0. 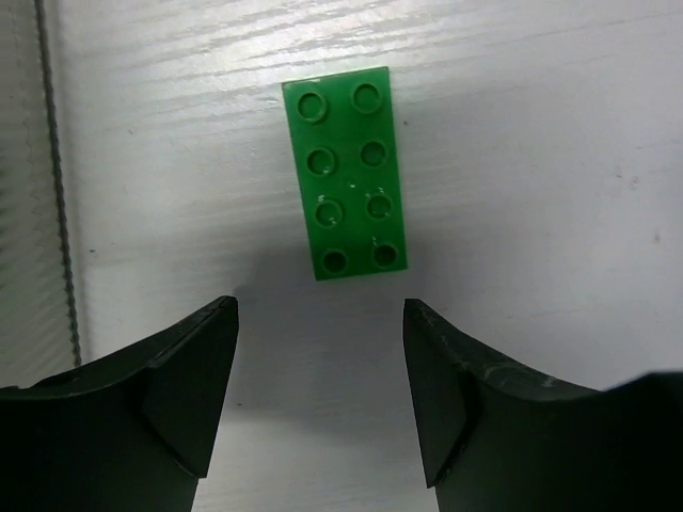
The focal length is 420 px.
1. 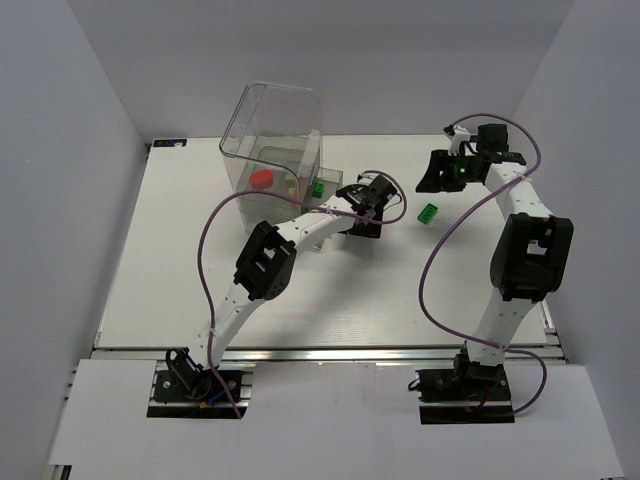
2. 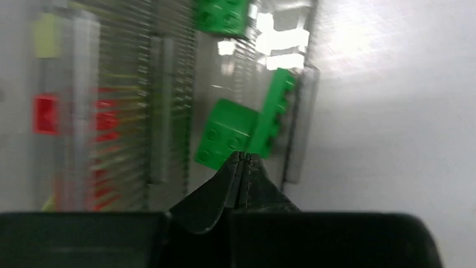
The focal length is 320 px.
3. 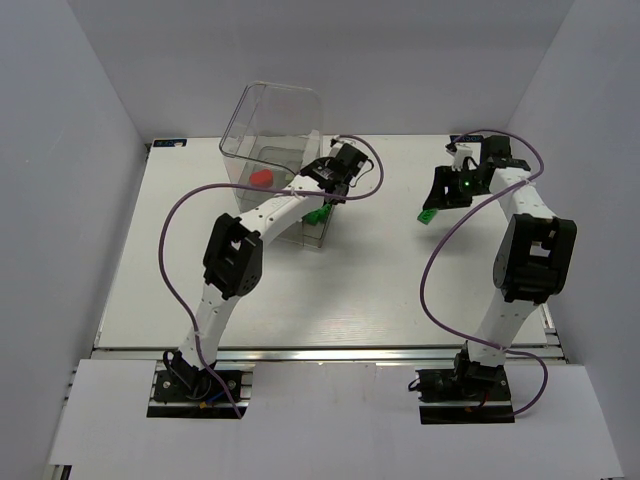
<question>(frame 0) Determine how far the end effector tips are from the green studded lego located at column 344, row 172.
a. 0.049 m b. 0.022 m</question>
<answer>a</answer>
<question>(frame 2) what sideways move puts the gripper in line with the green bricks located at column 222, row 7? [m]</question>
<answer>0.018 m left</answer>
